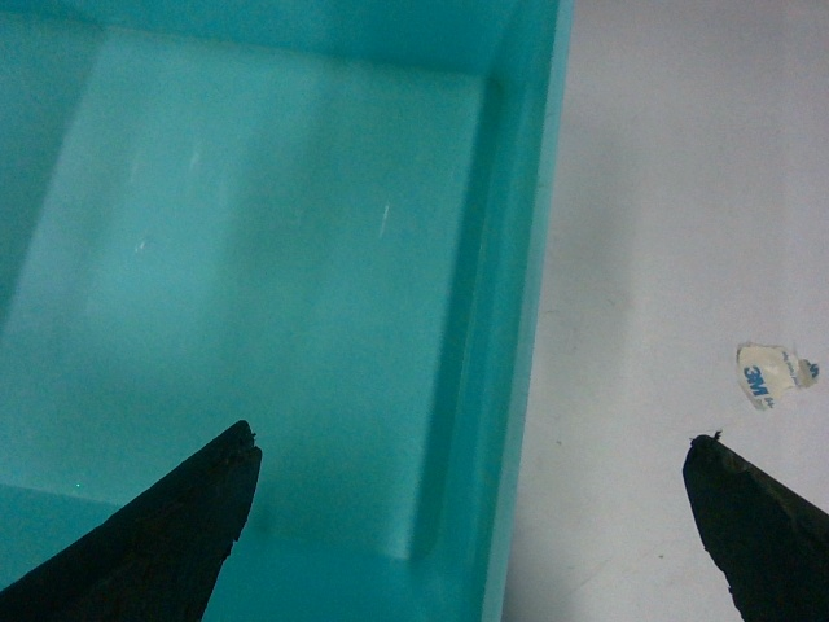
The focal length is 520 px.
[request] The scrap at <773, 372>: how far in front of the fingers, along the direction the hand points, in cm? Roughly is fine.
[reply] About 11 centimetres along the axis.
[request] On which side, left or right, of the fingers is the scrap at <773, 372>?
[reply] It's right for the scrap at <773, 372>.
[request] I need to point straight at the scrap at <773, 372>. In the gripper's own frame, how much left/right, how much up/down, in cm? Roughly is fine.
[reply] It's 14 centimetres right and 6 centimetres down.
